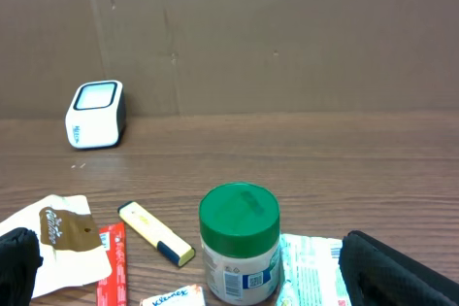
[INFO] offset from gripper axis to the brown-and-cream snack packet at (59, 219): left 0.15 m / down 0.17 m
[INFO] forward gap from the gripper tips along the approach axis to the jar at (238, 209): 0.13 m
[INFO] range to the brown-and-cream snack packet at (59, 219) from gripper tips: 0.30 m
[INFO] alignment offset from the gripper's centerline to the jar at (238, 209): right 0.04 m / down 0.09 m
